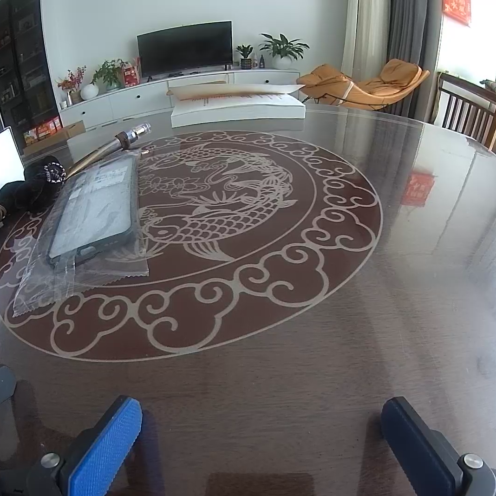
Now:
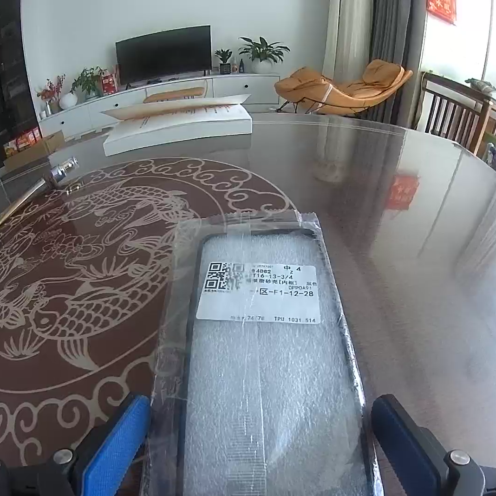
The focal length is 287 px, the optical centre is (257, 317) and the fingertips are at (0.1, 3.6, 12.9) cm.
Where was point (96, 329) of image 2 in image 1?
[224, 234]
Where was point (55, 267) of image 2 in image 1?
[159, 198]
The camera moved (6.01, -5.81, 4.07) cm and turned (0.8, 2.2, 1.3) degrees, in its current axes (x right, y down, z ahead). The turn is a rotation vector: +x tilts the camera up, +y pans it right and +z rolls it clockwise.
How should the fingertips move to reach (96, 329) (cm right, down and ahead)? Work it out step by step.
In image 1: (224, 234)
Lens distortion: too large to triangulate
Estimated depth ≈ 14.2 cm
Right of the camera ≈ -9.0 cm
Down from the camera ≈ 0.7 cm
Offset = (right, down, depth) - fingertips = (-9.0, 0.7, 14.2) - (0.1, 3.6, 12.9) = (-9.1, -2.9, 1.3) cm
Would closing now pinch that exact spot? no
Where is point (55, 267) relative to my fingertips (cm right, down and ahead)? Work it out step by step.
In image 1: (159, 198)
Lens distortion: too large to triangulate
Estimated depth ≈ 17.5 cm
Right of the camera ≈ -15.4 cm
Down from the camera ≈ -3.7 cm
Offset = (right, down, depth) - fingertips = (-15.4, -3.7, 17.5) - (0.1, 3.6, 12.9) = (-15.5, -7.3, 4.6) cm
Would closing now pinch that exact spot? no
